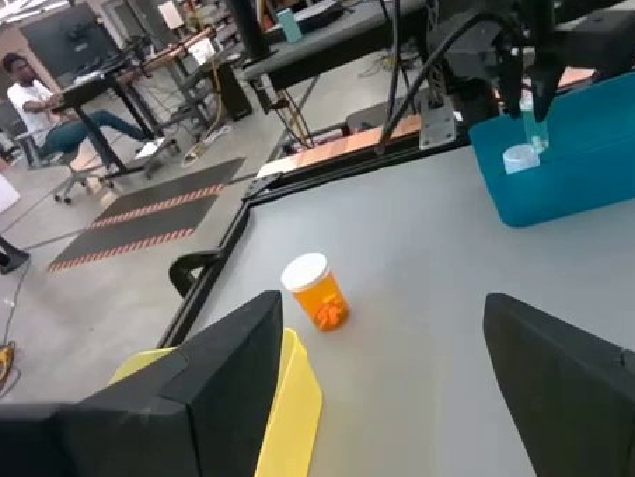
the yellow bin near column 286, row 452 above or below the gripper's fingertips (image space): below
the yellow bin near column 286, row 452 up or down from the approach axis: down
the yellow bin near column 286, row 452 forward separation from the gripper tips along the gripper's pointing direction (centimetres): 15.1
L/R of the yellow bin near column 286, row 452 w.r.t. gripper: left
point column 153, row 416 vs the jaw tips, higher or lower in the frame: lower
